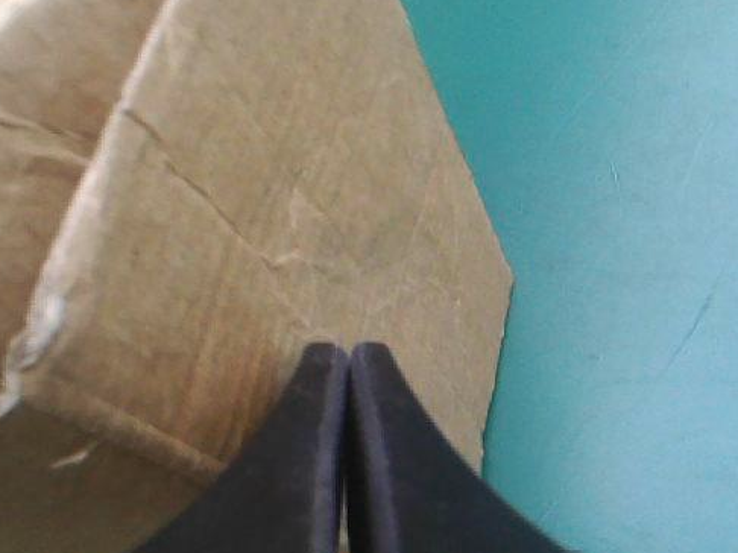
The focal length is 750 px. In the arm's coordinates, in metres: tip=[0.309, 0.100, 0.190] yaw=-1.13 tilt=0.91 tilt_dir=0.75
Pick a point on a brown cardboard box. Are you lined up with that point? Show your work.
Brown cardboard box: pixel (160, 160)
Spot straight below the gripper: (490, 493)
Offset right in the image ≈ -0.008 m
Offset up in the image ≈ 0.020 m
Image right, in the arm's axes = (cos(yaw), sin(yaw)) = (cos(-1.13), sin(-1.13)) = (0.427, -0.904)
Image up, in the arm's axes = (-sin(yaw), cos(yaw)) = (0.904, 0.427)
Move = offset right · image right + offset up · image up = -0.008 · (0.427, -0.904) + 0.020 · (0.904, 0.427) = (0.015, 0.016) m
Goal = tip + move = (0.309, 0.100) + (0.015, 0.016) = (0.324, 0.116) m
Length of the move = √(0.015² + 0.016²) = 0.022 m
Lined up (within 0.02 m)? 0.022 ≥ 0.02, so no
